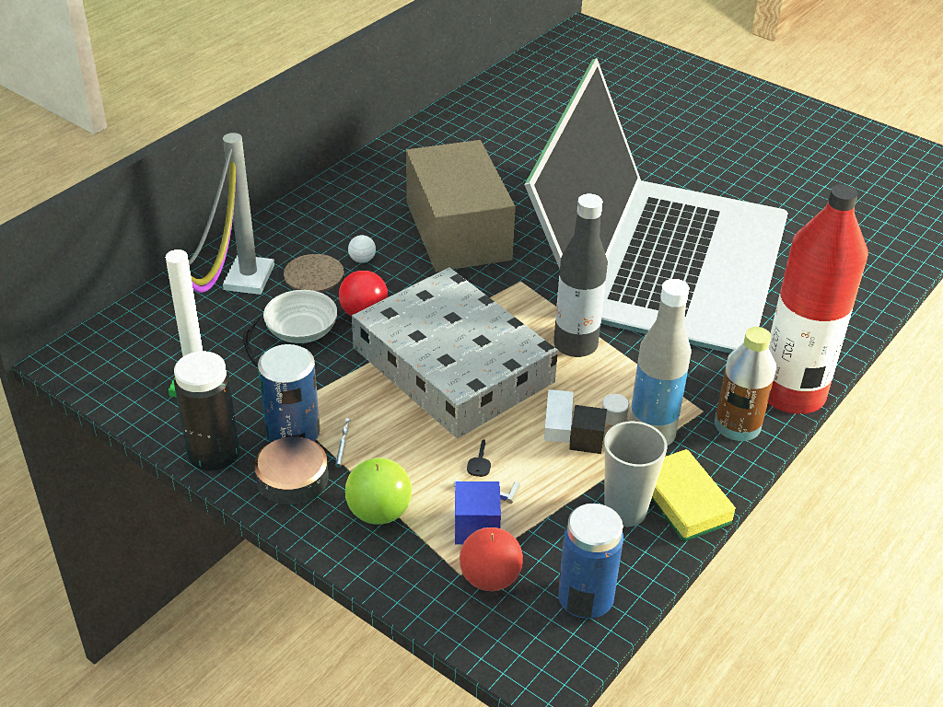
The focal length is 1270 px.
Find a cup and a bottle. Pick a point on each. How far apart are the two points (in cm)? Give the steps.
Cup: at (628, 479), depth ≈ 140.4 cm
Bottle: at (746, 387), depth ≈ 151.7 cm
Offset across the image ≈ 18.4 cm
Depth offset = 151.7 − 140.4 = 11.3 cm
Straight-line distance = √(offset across the image² + depth offset²) = √(18.4² + 11.3²) = 21.6 cm
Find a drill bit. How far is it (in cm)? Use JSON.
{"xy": [343, 444], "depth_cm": 154.5}
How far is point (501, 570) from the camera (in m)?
1.353
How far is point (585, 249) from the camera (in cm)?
158.0
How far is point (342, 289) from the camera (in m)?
1.704
